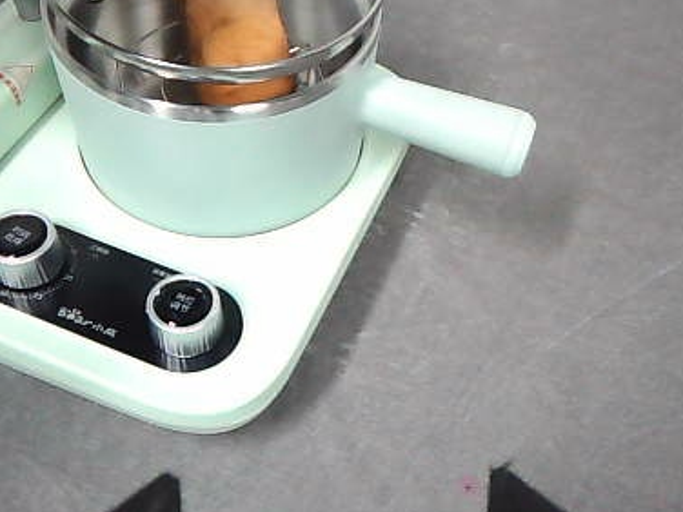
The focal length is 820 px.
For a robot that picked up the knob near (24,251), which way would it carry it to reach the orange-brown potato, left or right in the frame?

Right

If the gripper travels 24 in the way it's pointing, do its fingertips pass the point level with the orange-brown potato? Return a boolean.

True

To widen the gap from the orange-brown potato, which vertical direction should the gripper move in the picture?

Down

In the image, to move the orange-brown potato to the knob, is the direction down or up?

Down

